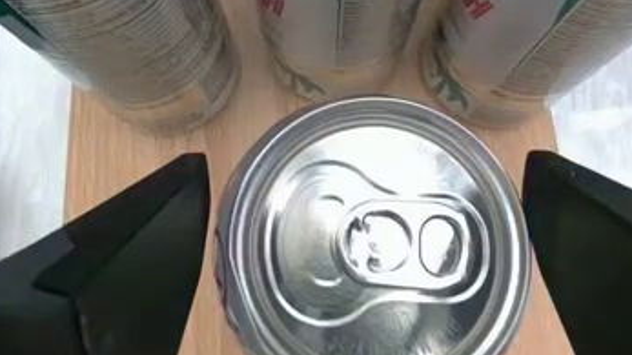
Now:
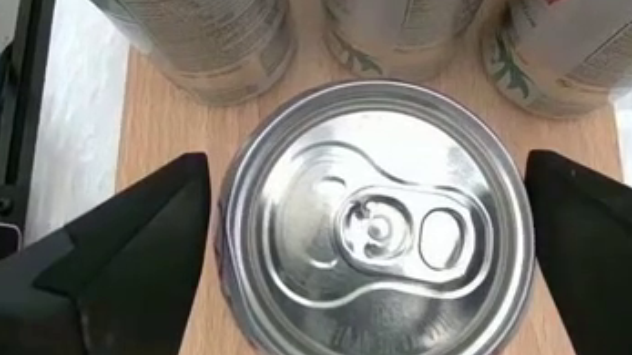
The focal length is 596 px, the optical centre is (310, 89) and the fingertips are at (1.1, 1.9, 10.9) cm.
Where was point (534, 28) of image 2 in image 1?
[464, 42]
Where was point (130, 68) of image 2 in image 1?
[73, 105]
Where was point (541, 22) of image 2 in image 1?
[470, 36]
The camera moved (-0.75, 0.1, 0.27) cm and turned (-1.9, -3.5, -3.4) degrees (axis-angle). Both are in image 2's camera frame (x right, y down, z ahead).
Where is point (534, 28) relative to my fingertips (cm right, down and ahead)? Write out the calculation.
Same point in image 1: (464, 42)
Lens distortion: small
With the camera's turn undone = (464, 42) rotated by (1.9, 3.5, 3.4) degrees = (507, 32)
Disparity in x = 507 − 534 = -27 px
Pixels from centre = 507 − 310 = 197 px
Depth = (focal length × move right − pixels from centre × move ahead) ÷ disparity = (596 × (-0.75) − 197 × 0.27) ÷ (-27) = (-447 − 53.19) ÷ (-27) = -500.19 ÷ (-27) = 18.5 cm
Right of the camera = (x − centre x) × depth ÷ focal length = (534 − 310) × 18.5 ÷ 596 = 7.0 cm
Down from the camera = (y − centre y) × depth ÷ focal length = (28 − 89) × 18.5 ÷ 596 = -1.9 cm
From the fingertips = (right, down, depth) − fingertips = (7.0, -1.9, 18.5) − (1.1, 1.9, 10.9) = (5.9, -3.8, 7.6) cm
Would closing now pinch that exact spot? no
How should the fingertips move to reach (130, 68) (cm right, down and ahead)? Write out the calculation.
Same point in image 1: (73, 105)
Lens distortion: small
With the camera's turn undone = (73, 105) rotated by (1.9, 3.5, 3.4) degrees = (114, 72)
Disparity in x = 114 − 130 = -16 px
Pixels from centre = 114 − 310 = -196 px
Depth = (focal length × move right − pixels from centre × move ahead) ÷ disparity = (596 × (-0.75) − (-196) × 0.27) ÷ (-16) = (-447 − (-52.92)) ÷ (-16) = -394.08 ÷ (-16) = 24.6 cm
Right of the camera = (x − centre x) × depth ÷ focal length = (130 − 310) × 24.6 ÷ 596 = -7.4 cm
Down from the camera = (y − centre y) × depth ÷ focal length = (68 − 89) × 24.6 ÷ 596 = -0.9 cm
From the fingertips = (right, down, depth) − fingertips = (-7.4, -0.9, 24.6) − (1.1, 1.9, 10.9) = (-8.5, -2.8, 13.7) cm
Would closing now pinch that exact spot? no
